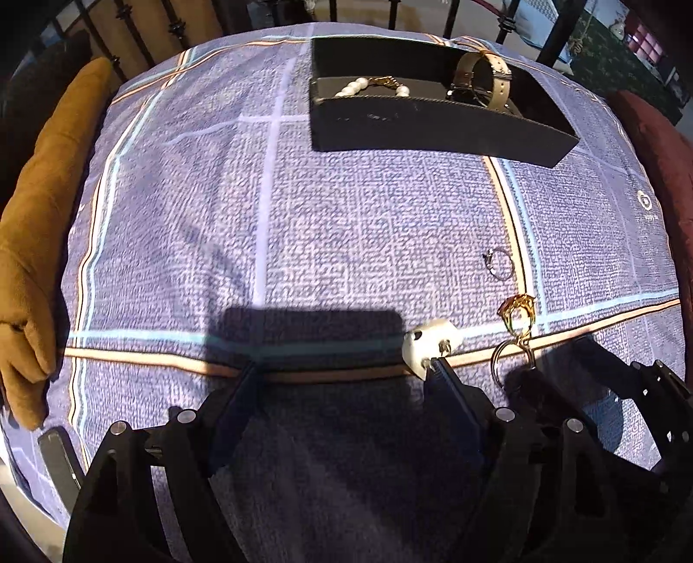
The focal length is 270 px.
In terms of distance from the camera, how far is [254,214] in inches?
5.34

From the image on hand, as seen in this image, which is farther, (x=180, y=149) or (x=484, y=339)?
(x=180, y=149)

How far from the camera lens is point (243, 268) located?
128 millimetres

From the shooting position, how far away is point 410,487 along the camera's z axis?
102mm

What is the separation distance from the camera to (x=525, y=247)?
0.453ft

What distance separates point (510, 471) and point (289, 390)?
0.096 metres

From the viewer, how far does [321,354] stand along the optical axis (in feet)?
0.392

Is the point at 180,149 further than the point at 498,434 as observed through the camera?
Yes

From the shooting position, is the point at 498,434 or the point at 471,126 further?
the point at 471,126

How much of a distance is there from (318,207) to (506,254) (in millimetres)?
113

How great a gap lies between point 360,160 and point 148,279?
0.147 metres

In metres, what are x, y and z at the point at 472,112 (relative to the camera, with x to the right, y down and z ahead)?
(0.074, -0.104, 0.116)

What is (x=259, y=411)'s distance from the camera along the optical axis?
4.33 inches

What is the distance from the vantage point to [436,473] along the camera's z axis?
0.104 m

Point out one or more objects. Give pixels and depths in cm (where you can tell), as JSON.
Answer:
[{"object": "dark red cushion", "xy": [667, 173]}, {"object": "beige-strap watch", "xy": [484, 78]}, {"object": "gold ring", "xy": [517, 312]}, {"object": "plain silver ring", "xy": [511, 361]}, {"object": "black jewelry tray", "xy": [433, 126], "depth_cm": 13.0}, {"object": "thin silver ring", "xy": [500, 263]}]

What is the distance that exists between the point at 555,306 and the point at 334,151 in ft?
0.561

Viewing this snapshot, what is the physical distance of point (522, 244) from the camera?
13.9 cm

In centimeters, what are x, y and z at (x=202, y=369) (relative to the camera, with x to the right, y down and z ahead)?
(-7.1, 3.8, 11.4)
